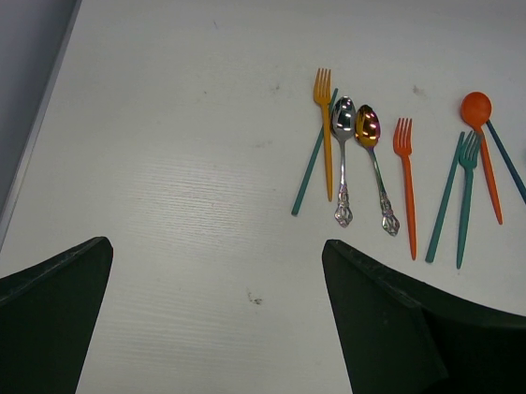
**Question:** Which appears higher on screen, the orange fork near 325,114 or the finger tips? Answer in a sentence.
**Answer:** In the picture, the orange fork near 325,114 appears higher than the finger tips.

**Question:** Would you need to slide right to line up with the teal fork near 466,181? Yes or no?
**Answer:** Yes.

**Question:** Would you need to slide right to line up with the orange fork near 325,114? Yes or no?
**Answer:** Yes.

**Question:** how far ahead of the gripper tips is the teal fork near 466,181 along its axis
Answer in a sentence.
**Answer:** The forward offset of the teal fork near 466,181 from the gripper's fingertips along the approach axis is 224mm.

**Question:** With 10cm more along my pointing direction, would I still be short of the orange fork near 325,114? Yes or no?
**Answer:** Yes.

